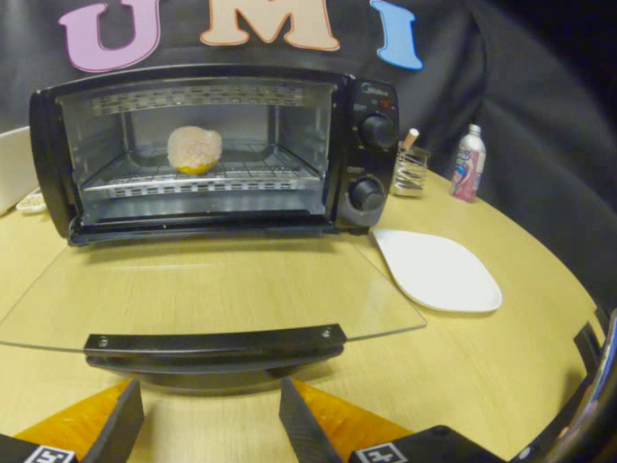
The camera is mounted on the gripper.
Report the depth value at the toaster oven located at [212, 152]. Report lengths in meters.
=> Around 0.273 m.
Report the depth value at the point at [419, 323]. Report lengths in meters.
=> Around 0.226 m.
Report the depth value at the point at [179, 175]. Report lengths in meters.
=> Around 0.270 m.
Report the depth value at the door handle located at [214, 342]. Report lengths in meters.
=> Around 0.134 m.
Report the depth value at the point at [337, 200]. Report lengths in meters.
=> Around 0.300 m.
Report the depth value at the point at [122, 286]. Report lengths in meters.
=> Around 0.205 m.
